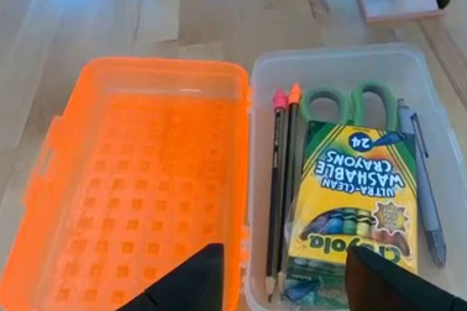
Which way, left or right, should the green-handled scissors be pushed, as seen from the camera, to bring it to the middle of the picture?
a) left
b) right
a) left
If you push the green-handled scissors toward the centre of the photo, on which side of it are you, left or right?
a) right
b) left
a) right
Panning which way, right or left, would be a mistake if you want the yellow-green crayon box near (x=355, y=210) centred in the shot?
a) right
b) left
b) left
